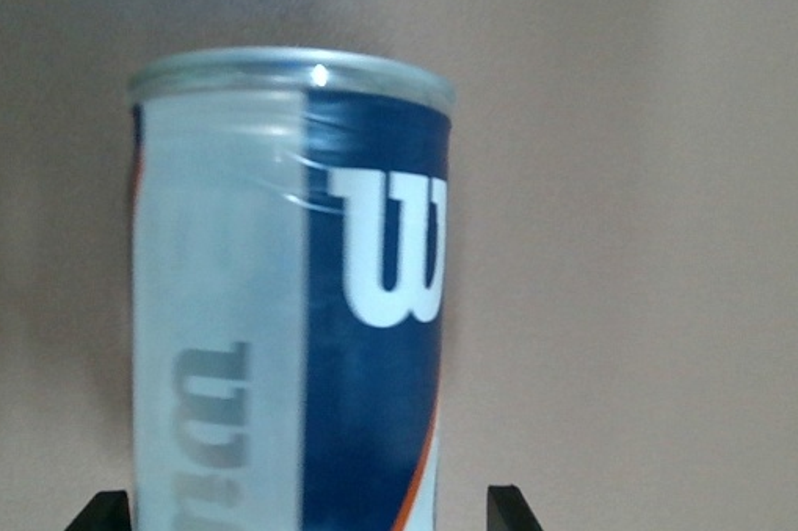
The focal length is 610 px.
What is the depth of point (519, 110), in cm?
19.7
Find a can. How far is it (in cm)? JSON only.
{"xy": [292, 359], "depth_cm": 10.9}
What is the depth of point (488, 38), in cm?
19.4
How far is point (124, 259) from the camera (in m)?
0.177
